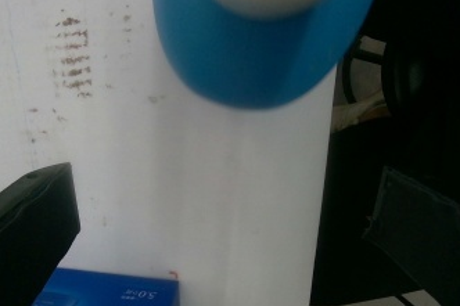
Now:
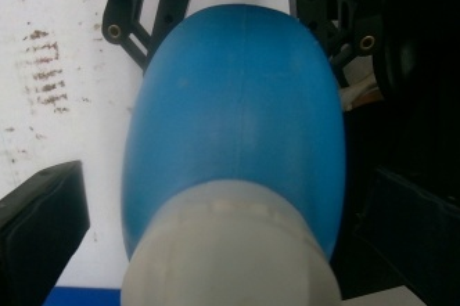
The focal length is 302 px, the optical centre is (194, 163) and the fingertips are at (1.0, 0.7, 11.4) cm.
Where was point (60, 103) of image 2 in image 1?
[84, 88]
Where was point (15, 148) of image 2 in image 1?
[36, 129]
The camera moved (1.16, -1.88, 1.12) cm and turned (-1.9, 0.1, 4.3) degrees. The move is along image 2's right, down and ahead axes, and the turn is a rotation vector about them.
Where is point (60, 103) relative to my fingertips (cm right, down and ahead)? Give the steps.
Same point in image 1: (84, 88)
Lens distortion: small
Without the rotation = (84, 88) rotated by (1.9, -0.1, -4.3) degrees = (77, 86)
Shift in x = 77 - 60 = 17 px
Pixels from centre = 77 - 194 = -117 px
Depth = (focal length * move right - pixels from centre * move ahead) / shift = (302 * 1.16 - (-117) * 1.12) / 17 = (350.32 - (-131.04)) / 17 = 481.36 / 17 = 28.3 cm
Right of the camera: about -12.7 cm
Down from the camera: about -5.7 cm
From the fingertips = (right, down, depth) - fingertips = (-12.7, -5.7, 28.3) - (1.0, 0.7, 11.4) = (-13.7, -6.4, 16.9) cm
If I closed now, would that point be between the fingertips? no
